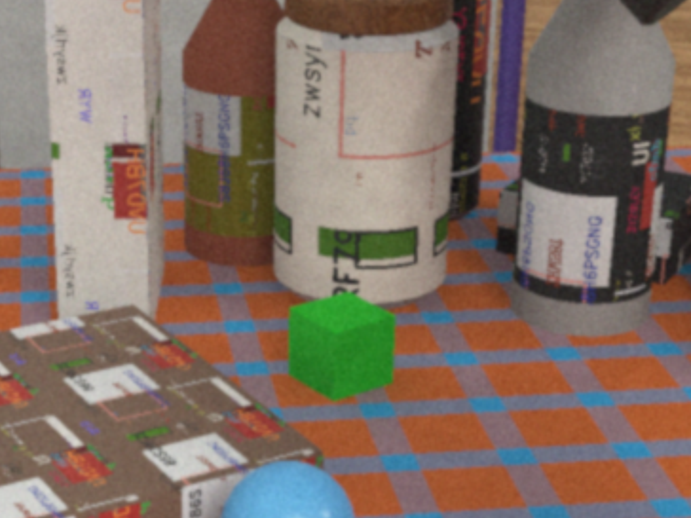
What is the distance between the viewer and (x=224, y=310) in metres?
0.753

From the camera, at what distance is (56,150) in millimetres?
682

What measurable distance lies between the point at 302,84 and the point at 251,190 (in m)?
0.081

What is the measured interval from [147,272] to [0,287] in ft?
0.337

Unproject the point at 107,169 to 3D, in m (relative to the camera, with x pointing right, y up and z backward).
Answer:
(-0.096, 0.036, -0.685)

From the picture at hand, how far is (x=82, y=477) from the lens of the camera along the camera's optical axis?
565 mm

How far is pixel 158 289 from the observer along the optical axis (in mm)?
761

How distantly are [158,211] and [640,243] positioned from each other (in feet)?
0.688

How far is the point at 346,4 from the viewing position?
2.318 feet

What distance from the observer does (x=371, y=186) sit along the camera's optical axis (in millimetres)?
730

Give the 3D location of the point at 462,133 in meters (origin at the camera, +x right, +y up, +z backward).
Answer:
(0.057, 0.062, -0.849)

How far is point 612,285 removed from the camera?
2.394ft

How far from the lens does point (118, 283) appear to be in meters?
0.703

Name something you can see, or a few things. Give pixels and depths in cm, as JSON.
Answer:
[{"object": "jar", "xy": [365, 133], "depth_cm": 72.1}, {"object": "bottle", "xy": [591, 167], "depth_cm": 71.0}]
